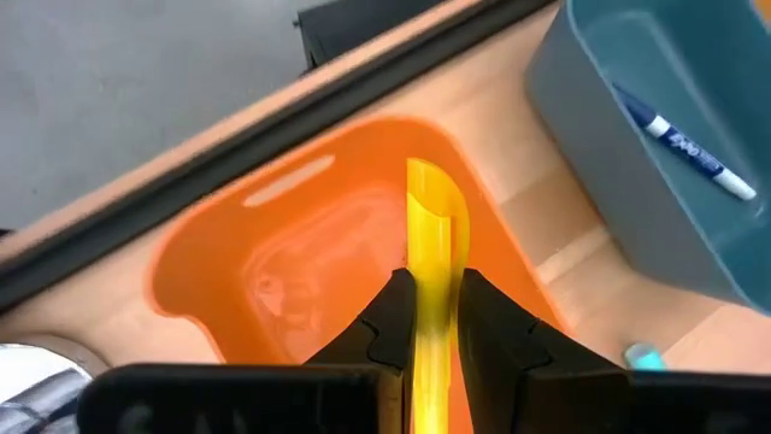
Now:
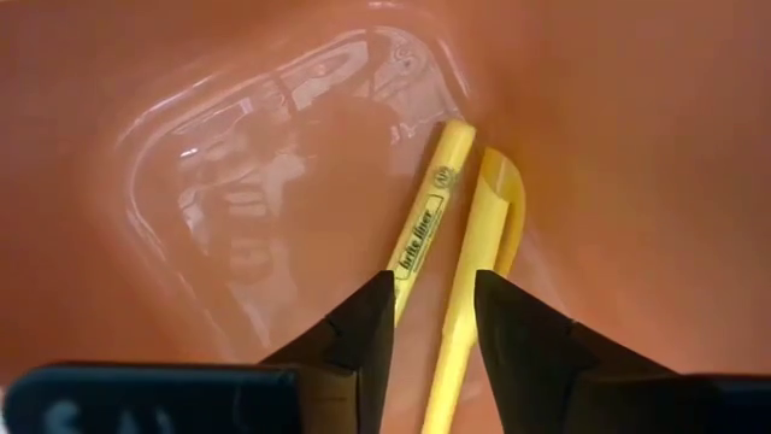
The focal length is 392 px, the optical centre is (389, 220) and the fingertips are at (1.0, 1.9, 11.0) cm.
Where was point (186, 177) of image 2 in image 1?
[277, 277]
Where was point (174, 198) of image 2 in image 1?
[271, 287]
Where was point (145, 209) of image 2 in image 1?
[257, 294]
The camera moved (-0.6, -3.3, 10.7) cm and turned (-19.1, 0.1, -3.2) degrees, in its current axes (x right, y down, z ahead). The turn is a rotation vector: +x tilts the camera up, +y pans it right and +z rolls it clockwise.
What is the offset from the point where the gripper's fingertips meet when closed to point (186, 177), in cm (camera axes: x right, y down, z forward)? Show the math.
Match in image 1: (277, 277)
Lens distortion: small
Without the rotation = (277, 277) rotated by (19.1, -0.1, 3.2) degrees = (276, 139)
Disparity in x = 276 - 186 = 90 px
Pixels from centre = 276 - 389 = -113 px
Depth = (focal length · move right - pixels from centre · move ahead) / disparity = (392 · (-0.6) - (-113) · 10.7) / 90 = (-235.2 - (-1209.1)) / 90 = 973.9 / 90 = 10.8 cm
Right of the camera = (x - centre x) · depth / focal length = (186 - 389) · 10.8 / 392 = -5.6 cm
Down from the camera = (y - centre y) · depth / focal length = (177 - 220) · 10.8 / 392 = -1.2 cm
From the fingertips = (right, down, depth) - fingertips = (-5.6, -1.2, 10.8) - (1.0, 1.9, 11.0) = (-6.6, -3.1, -0.2) cm
Would the fingertips close on that exact spot? no
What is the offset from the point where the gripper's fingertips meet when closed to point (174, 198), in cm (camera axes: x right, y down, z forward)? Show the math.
Match in image 1: (271, 287)
Lens distortion: small
Without the rotation = (271, 287) rotated by (19.1, -0.1, 3.2) degrees = (270, 148)
Disparity in x = 270 - 174 = 96 px
Pixels from centre = 270 - 389 = -119 px
Depth = (focal length · move right - pixels from centre · move ahead) / disparity = (392 · (-0.6) - (-119) · 10.7) / 96 = (-235.2 - (-1273.3)) / 96 = 1038.1 / 96 = 10.8 cm
Right of the camera = (x - centre x) · depth / focal length = (174 - 389) · 10.8 / 392 = -5.9 cm
Down from the camera = (y - centre y) · depth / focal length = (198 - 220) · 10.8 / 392 = -0.6 cm
From the fingertips = (right, down, depth) - fingertips = (-5.9, -0.6, 10.8) - (1.0, 1.9, 11.0) = (-6.9, -2.5, -0.2) cm
Would the fingertips close on that exact spot? no
